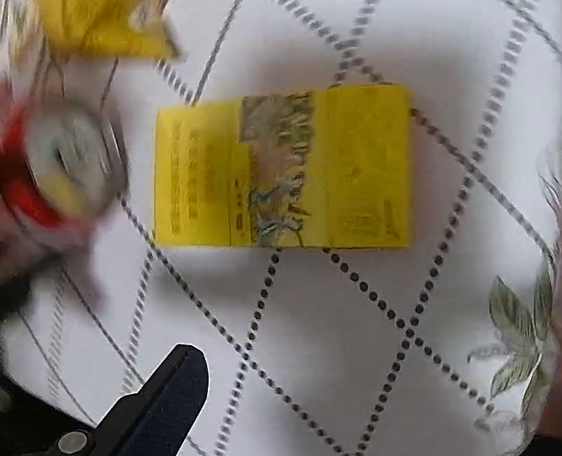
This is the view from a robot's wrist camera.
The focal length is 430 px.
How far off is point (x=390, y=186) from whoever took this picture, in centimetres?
13.4

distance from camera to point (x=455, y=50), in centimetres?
12.5

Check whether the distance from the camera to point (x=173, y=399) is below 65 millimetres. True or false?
False.

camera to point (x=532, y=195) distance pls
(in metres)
0.124

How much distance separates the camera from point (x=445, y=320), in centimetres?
13.1

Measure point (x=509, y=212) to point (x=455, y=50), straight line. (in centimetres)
5.7

